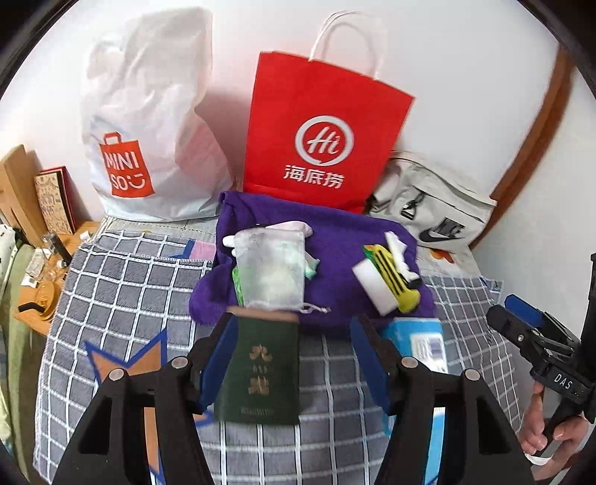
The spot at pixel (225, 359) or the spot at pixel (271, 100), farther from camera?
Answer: The spot at pixel (271, 100).
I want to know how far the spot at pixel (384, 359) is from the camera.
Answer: ~7.8 centimetres.
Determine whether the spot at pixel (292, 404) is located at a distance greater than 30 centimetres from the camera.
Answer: No.
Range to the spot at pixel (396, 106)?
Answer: ~25.3 centimetres.
